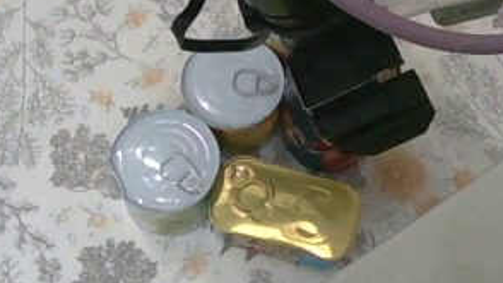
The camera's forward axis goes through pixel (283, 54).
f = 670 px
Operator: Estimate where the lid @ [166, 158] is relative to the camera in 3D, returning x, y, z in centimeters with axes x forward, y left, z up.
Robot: 45.6, 8.0, -7.1
